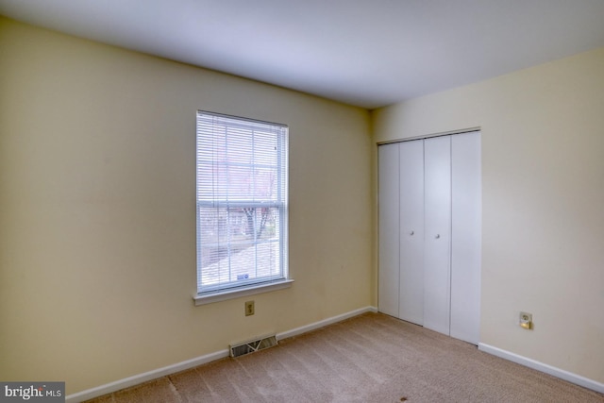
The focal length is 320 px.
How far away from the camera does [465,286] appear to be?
2.94 metres

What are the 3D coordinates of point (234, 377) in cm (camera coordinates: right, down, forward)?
(-50, 129, 233)

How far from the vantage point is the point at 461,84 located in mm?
2867

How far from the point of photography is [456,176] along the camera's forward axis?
9.92 ft

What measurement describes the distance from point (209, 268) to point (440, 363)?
78.8 inches

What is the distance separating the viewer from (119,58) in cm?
218

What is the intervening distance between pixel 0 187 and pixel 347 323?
9.98 ft

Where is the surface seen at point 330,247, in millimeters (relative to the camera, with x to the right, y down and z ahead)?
(305, 490, 3365)

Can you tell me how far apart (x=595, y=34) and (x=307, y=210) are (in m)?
2.42

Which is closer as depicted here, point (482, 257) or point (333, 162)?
point (482, 257)

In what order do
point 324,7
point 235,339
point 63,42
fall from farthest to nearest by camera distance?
point 235,339
point 63,42
point 324,7

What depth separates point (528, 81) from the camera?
2504 mm

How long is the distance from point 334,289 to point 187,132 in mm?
2145

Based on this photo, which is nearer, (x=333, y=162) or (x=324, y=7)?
(x=324, y=7)

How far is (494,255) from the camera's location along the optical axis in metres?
2.72

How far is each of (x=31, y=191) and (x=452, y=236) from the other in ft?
10.8

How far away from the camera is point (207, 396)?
2107mm

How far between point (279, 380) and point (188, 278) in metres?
1.02

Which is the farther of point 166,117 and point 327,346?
point 327,346

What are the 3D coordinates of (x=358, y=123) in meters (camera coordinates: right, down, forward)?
(0.64, -0.89, 3.62)

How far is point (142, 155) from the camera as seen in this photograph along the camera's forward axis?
7.44 feet

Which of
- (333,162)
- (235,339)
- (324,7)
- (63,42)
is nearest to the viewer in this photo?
(324,7)

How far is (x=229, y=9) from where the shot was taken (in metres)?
1.73
